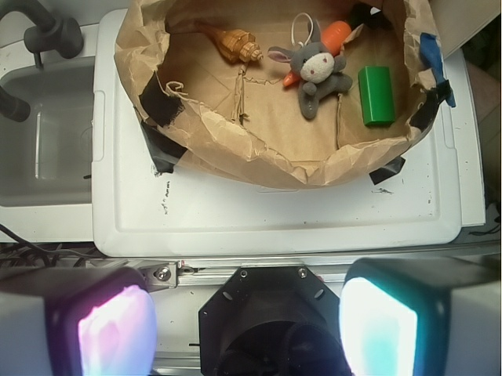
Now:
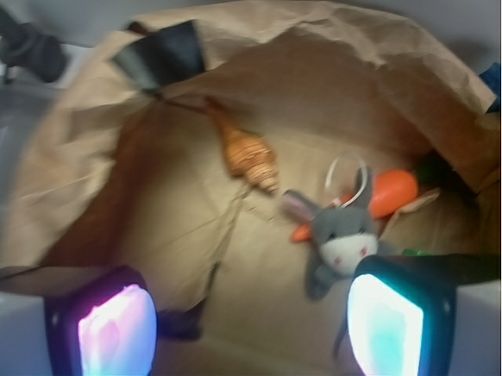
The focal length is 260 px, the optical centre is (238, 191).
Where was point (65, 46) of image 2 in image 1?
[78, 28]
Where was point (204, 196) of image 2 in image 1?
[217, 82]
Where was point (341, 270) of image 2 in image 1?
[316, 77]
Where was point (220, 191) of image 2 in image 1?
[227, 75]
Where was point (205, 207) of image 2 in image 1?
[221, 88]
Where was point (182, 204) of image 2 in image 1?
[204, 92]
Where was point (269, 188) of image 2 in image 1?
[258, 57]
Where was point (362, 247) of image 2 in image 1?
[323, 58]
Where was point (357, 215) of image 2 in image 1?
[315, 45]
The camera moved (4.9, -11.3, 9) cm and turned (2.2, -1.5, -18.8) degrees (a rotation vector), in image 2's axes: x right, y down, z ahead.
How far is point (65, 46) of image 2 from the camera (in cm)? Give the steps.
Same point in image 1: (78, 28)
Lens distortion: too large to triangulate
Estimated depth ≈ 23.9 cm
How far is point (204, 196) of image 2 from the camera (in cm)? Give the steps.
Same point in image 1: (217, 82)
Lens distortion: small
With the camera's turn undone = (217, 82) rotated by (-2.2, 1.5, 18.8) degrees = (258, 94)
Shift in y = 94 - 196 = -102 px
Pixels from centre = 94 - 191 = -97 px
Depth = (focal length · move down - pixels from centre · move ahead) / shift = (260 · (-11.3) - (-97) · 9) / (-102) = (-2938 - (-873)) / (-102) = -2065 / (-102) = 20.2 cm
